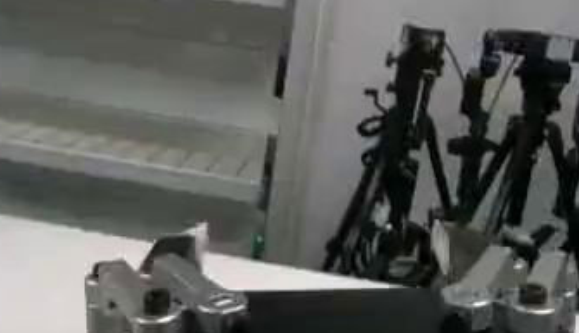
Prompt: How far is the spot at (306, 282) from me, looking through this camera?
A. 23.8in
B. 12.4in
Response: A

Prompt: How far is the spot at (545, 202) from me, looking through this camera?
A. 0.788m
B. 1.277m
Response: B

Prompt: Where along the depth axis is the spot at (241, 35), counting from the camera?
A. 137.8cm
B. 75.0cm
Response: A

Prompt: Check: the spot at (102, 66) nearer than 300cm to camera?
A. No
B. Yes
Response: B

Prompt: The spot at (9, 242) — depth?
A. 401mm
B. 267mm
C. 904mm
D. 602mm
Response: D

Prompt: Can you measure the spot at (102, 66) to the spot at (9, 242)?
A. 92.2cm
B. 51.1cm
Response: A

